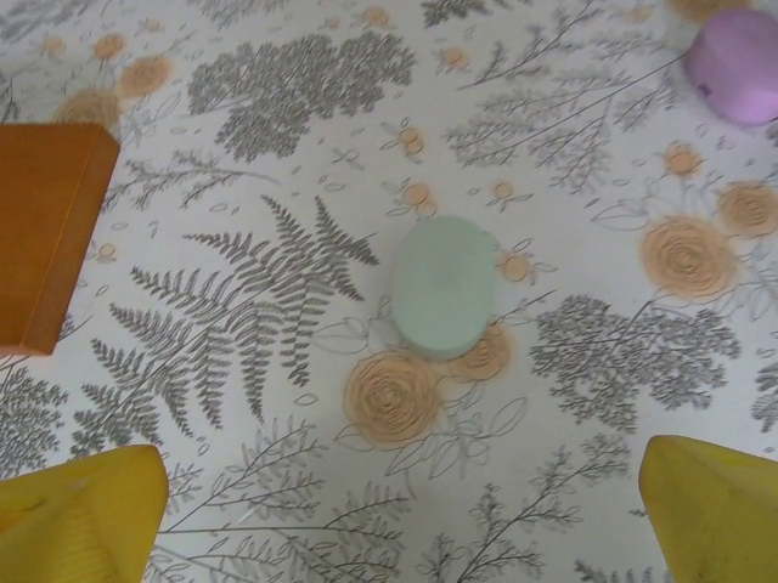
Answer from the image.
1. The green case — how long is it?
6.0 cm
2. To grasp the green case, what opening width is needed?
4.1 cm
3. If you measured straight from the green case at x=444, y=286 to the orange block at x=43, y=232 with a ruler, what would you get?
19.6 cm
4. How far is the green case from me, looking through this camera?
18.9 cm
